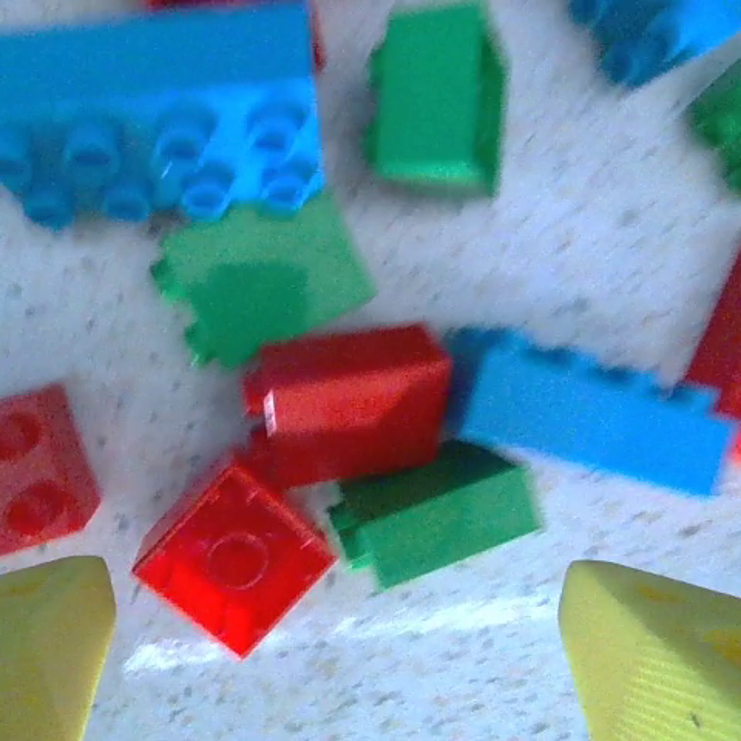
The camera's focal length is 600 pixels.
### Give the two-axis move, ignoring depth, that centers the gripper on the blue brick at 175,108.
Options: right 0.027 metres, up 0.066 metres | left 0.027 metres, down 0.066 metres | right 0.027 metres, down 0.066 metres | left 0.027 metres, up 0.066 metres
left 0.027 metres, up 0.066 metres

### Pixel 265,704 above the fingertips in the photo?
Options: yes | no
no

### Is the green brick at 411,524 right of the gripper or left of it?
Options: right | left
right

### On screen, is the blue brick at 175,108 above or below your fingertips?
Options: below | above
above

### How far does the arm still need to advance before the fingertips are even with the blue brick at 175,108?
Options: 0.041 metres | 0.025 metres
0.041 metres

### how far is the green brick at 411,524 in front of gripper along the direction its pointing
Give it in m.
0.029 metres

